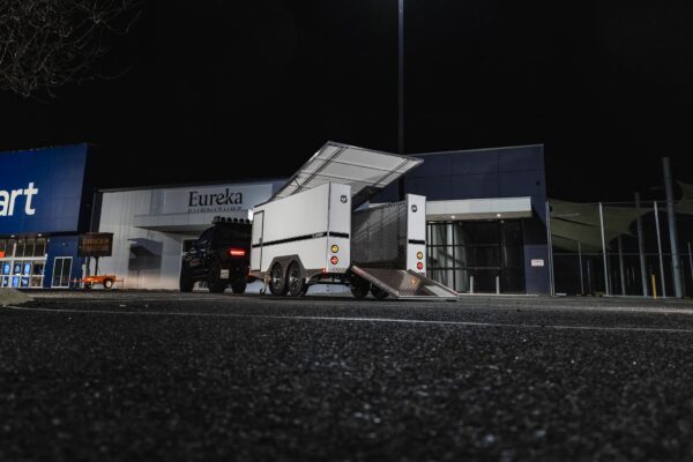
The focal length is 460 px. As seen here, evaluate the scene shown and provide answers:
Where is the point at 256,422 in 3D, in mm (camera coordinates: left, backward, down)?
(199, -1019, 425)

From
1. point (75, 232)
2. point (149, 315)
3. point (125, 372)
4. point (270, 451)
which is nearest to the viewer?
point (270, 451)

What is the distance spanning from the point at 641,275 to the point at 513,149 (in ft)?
26.4

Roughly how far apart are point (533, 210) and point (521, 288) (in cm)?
380

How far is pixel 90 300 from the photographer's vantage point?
23.9ft

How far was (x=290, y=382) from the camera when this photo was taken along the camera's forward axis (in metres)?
1.43

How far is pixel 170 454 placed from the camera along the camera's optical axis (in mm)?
825

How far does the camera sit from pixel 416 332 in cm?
295

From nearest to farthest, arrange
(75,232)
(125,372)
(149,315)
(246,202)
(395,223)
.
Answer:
(125,372) → (149,315) → (395,223) → (246,202) → (75,232)

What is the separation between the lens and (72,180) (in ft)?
104

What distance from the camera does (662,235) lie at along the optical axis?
19109mm

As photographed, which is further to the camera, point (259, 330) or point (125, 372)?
point (259, 330)

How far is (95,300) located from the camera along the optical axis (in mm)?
7301

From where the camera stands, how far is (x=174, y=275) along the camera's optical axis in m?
28.2

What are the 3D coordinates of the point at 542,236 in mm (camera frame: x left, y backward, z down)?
(-9542, -22312, 253)

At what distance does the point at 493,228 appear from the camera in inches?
909

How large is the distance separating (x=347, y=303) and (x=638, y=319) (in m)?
4.57

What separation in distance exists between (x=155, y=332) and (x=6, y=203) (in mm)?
38066

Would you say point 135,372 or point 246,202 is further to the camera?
point 246,202

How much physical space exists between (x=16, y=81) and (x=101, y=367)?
295 inches

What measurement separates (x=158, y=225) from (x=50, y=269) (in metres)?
9.85

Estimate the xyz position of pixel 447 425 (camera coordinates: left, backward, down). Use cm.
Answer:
(-22, -101, 43)

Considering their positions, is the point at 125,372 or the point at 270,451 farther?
the point at 125,372
